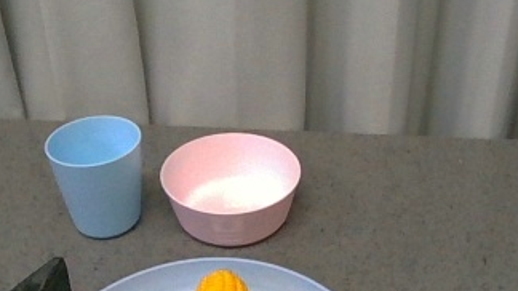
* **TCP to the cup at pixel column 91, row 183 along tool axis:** 13.4 in
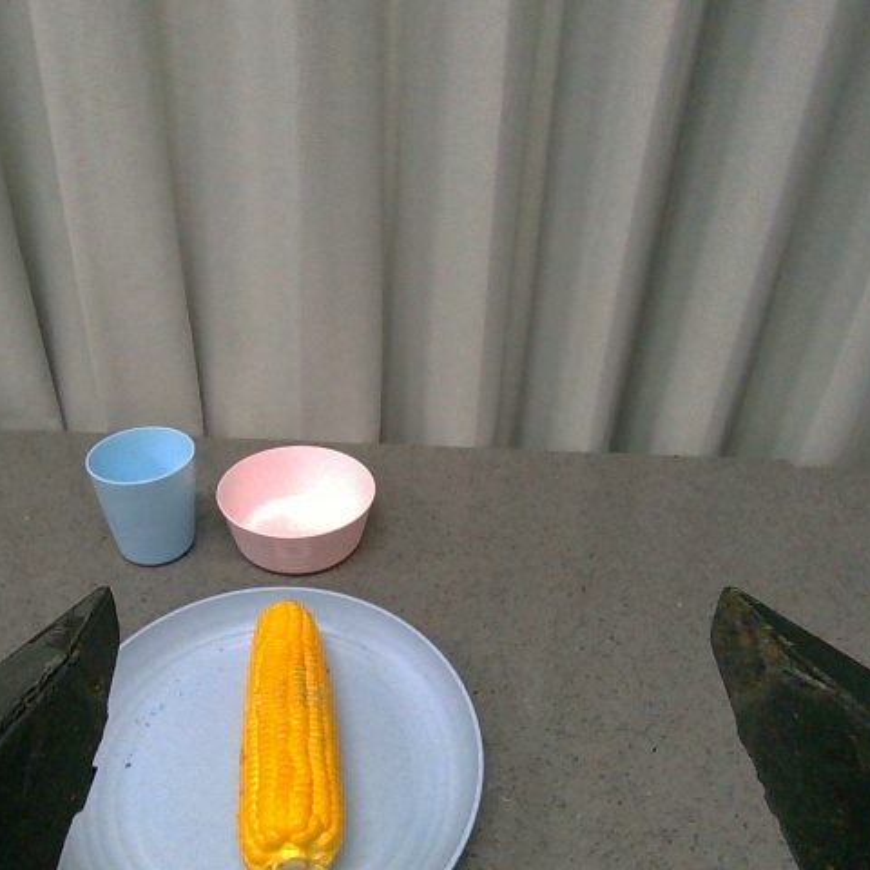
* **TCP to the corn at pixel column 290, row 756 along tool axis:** 5.7 in
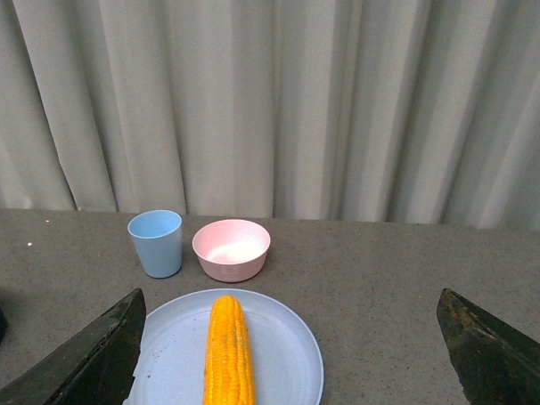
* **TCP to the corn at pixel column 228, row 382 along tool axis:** 5.3 in
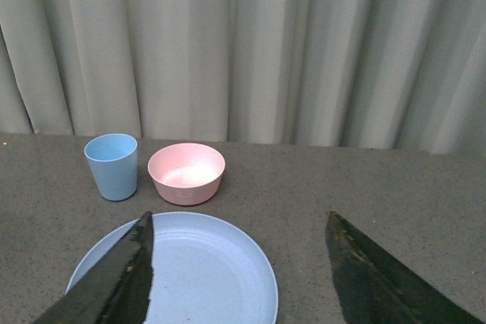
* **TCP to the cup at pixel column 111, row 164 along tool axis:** 13.3 in
